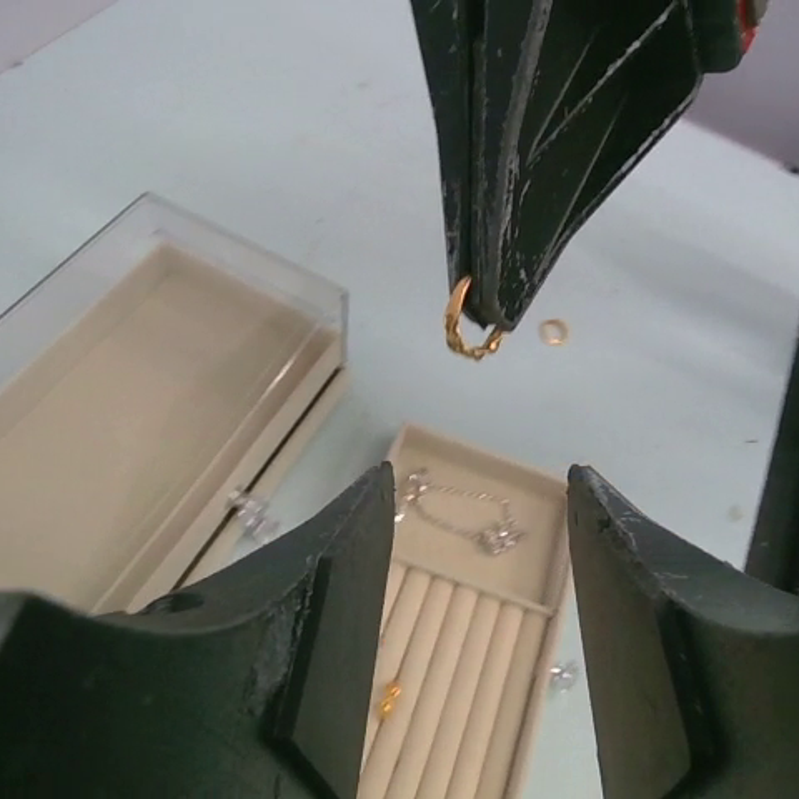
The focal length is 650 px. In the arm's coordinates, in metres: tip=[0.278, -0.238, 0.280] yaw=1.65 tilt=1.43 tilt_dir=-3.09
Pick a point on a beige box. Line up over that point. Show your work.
Beige box: at (170, 365)
Spot straight below the gripper: (398, 667)
Offset right in the picture ≈ -0.152 m
Offset up in the picture ≈ 0.164 m
Picture right, in the arm's axes = (cos(yaw), sin(yaw)) = (cos(1.65), sin(1.65)) = (-0.079, 0.997)
Picture up, in the arm's axes = (-sin(yaw), cos(yaw)) = (-0.997, -0.079)
Move = offset right × picture right + offset up × picture up = -0.152 × (-0.079, 0.997) + 0.164 × (-0.997, -0.079) = (-0.152, -0.164) m
Goal = tip + move = (0.278, -0.238) + (-0.152, -0.164) = (0.126, -0.402) m
Length of the move = √((-0.152)² + (-0.164)²) = 0.224 m
Lined up already (within 0.02 m)? 0.224 ≥ 0.02, so no
